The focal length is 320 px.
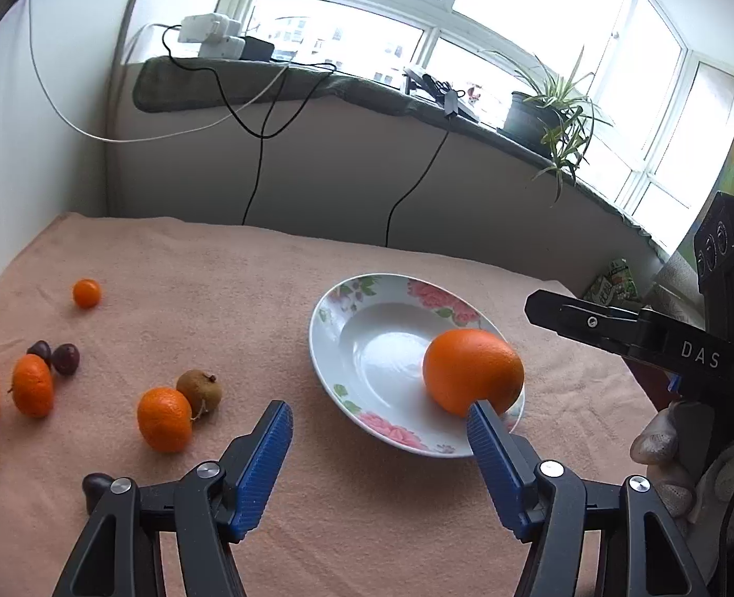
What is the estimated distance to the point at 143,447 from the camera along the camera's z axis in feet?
0.47

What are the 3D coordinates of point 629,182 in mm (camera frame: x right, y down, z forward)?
(1670, -792, 1465)

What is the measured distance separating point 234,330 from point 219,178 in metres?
0.31

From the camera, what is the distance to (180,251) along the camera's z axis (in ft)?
0.94

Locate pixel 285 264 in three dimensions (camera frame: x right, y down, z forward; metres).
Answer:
(-0.084, -0.035, 0.323)

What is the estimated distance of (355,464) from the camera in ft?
0.60

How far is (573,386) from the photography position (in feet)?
1.00

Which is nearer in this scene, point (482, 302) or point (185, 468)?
point (185, 468)

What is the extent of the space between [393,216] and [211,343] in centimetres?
39.0

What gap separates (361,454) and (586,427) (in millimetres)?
240

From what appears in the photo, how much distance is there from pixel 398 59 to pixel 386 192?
922 mm

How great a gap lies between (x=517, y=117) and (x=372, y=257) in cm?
47.8

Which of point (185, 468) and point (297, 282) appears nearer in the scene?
point (185, 468)

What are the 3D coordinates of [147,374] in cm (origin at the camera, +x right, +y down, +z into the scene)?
(-15.6, 5.0, 18.5)

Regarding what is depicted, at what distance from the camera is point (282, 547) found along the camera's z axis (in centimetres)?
12.8

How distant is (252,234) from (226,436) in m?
0.24

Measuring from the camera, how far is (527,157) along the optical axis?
0.51 meters

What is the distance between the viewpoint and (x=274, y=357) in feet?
0.76

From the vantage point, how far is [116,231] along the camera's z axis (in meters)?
0.28

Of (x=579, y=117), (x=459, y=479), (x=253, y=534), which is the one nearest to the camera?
(x=253, y=534)

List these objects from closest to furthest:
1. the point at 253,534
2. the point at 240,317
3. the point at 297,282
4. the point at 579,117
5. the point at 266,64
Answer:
the point at 253,534 < the point at 240,317 < the point at 297,282 < the point at 266,64 < the point at 579,117

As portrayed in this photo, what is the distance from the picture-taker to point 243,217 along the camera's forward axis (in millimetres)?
476

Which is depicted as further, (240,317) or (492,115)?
(492,115)
